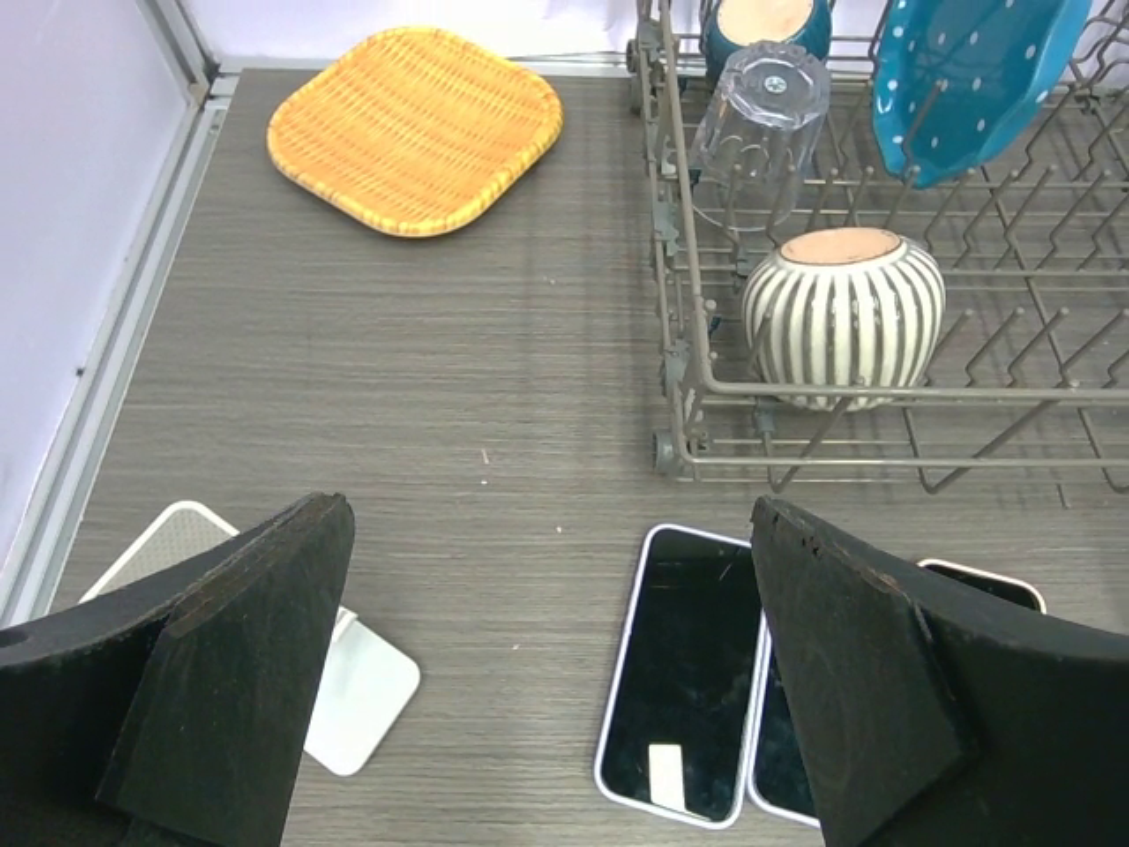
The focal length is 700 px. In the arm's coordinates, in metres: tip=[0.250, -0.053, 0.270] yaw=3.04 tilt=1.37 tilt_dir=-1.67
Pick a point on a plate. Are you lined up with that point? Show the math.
Plate: at (994, 57)
Where the gripper would land if it went straight down: (551, 684)
Offset right in the picture ≈ 0.263 m
Offset up in the picture ≈ 0.335 m
Picture right, in the arm's axes = (cos(yaw), sin(yaw)) = (cos(3.04), sin(3.04)) = (-0.995, 0.101)
Picture up, in the arm's axes = (-sin(yaw), cos(yaw)) = (-0.101, -0.995)
Move = offset right × picture right + offset up × picture up = 0.263 × (-0.995, 0.101) + 0.335 × (-0.101, -0.995) = (-0.296, -0.307) m
Target = tip + move = (0.250, -0.053) + (-0.296, -0.307) = (-0.046, -0.360) m
Length of the move = √((-0.296)² + (-0.307)²) = 0.426 m
Lined up (within 0.02 m)? 0.426 ≥ 0.02, so no
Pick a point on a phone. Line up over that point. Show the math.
Phone: at (672, 754)
Where the gripper would land if it went straight down: (551, 684)
Offset right in the picture ≈ 0.062 m
Offset up in the picture ≈ -0.035 m
Picture right, in the arm's axes = (cos(yaw), sin(yaw)) = (cos(3.04), sin(3.04)) = (-0.995, 0.101)
Picture up, in the arm's axes = (-sin(yaw), cos(yaw)) = (-0.101, -0.995)
Move = offset right × picture right + offset up × picture up = 0.062 × (-0.995, 0.101) + (-0.035) × (-0.101, -0.995) = (-0.058, 0.041) m
Target = tip + move = (0.250, -0.053) + (-0.058, 0.041) = (0.192, -0.012) m
Length of the move = √((-0.058)² + 0.041²) = 0.071 m
Lined up before the move (within 0.02 m)? 0.071 ≥ 0.02, so no
